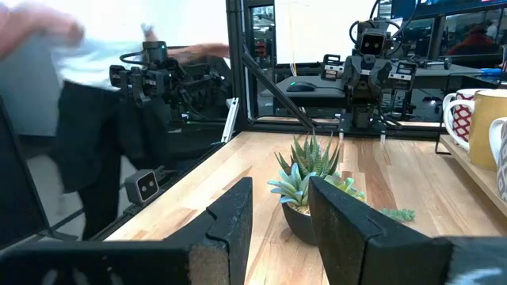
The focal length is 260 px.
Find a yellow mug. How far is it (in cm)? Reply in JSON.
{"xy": [488, 105], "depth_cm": 38.7}
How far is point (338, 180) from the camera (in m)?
0.339
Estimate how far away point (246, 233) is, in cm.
8.2
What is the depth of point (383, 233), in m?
0.061
